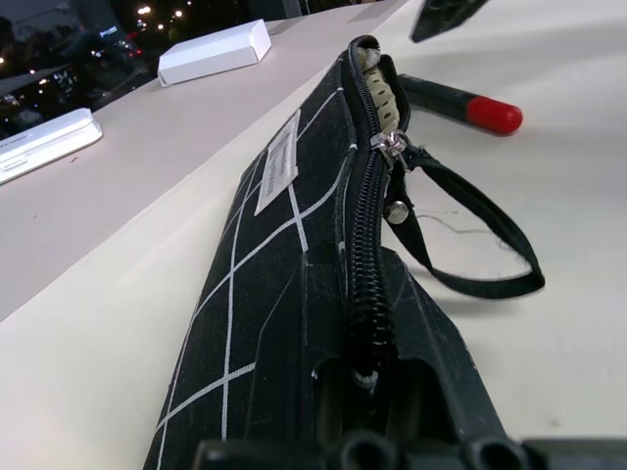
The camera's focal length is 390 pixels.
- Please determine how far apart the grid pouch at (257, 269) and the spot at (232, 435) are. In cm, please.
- 5.6 cm
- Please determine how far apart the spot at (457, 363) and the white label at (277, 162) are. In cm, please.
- 13.4 cm
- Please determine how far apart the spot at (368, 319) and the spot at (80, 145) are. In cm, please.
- 53.0 cm
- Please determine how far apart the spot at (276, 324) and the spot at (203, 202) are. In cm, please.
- 23.0 cm
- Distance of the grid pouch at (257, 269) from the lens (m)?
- 0.140 m
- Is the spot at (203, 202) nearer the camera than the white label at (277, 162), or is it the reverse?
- the white label at (277, 162)
